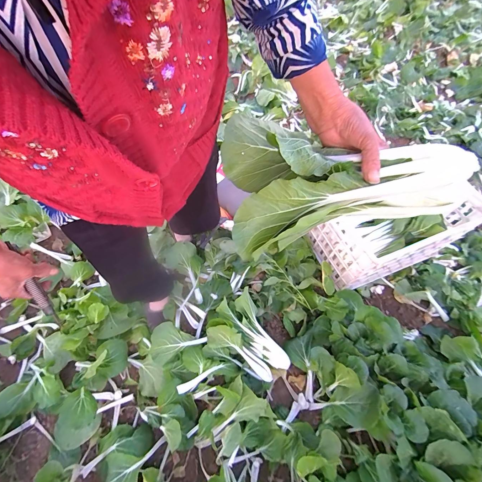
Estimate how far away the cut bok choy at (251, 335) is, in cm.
87.6
